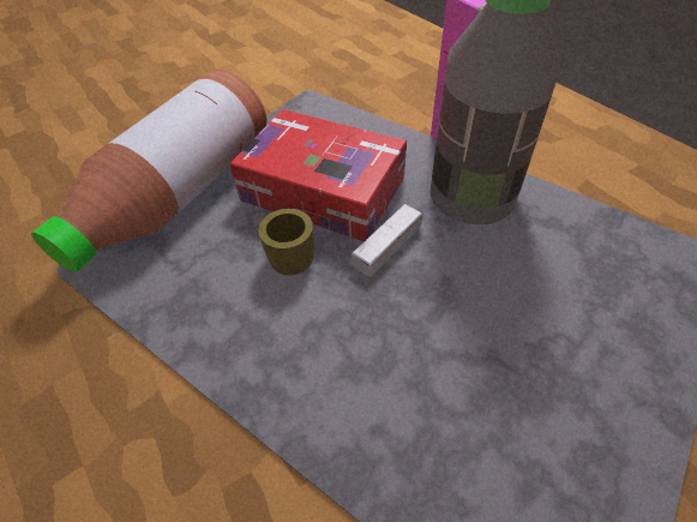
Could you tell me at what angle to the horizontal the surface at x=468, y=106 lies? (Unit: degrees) 89 deg
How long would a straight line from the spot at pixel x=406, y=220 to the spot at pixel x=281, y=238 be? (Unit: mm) 77 millimetres
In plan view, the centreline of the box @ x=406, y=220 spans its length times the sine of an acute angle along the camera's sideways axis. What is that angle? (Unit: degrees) 43 deg
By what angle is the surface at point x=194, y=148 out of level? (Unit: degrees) 58 deg
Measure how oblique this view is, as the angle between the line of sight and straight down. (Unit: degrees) 39 deg
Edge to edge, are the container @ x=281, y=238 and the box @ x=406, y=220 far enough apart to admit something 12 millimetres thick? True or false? true
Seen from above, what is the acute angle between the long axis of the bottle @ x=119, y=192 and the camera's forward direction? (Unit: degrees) 31 deg
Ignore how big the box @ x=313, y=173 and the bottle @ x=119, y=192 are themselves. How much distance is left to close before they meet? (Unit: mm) 10 millimetres
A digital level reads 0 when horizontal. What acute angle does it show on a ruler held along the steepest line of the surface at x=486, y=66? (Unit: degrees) 60 deg
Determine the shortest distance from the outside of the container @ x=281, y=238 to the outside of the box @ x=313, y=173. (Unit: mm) 14 millimetres
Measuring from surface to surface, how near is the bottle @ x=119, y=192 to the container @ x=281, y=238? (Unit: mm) 58 millimetres
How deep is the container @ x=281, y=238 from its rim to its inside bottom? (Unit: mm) 23 millimetres
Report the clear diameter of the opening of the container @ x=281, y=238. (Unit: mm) 22 millimetres
